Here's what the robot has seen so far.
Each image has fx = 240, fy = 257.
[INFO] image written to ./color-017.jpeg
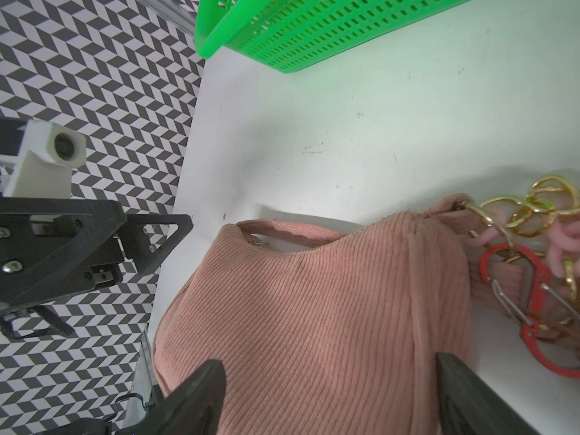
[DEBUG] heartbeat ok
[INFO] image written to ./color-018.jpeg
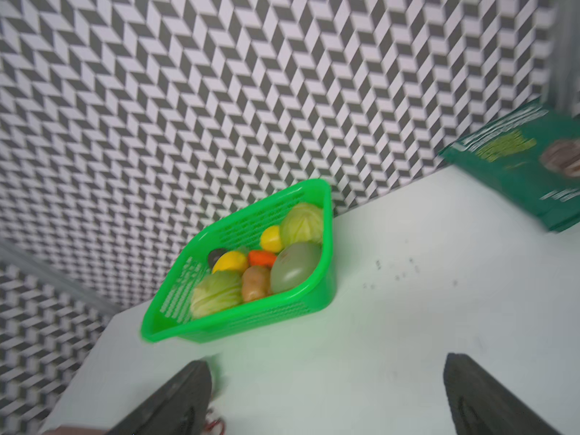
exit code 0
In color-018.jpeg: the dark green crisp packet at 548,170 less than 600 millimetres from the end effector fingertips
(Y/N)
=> Y
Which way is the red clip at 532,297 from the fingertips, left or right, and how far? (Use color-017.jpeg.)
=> Roughly 91 millimetres right for the red clip at 532,297.
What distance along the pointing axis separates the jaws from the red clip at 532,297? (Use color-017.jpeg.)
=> Roughly 18 millimetres.
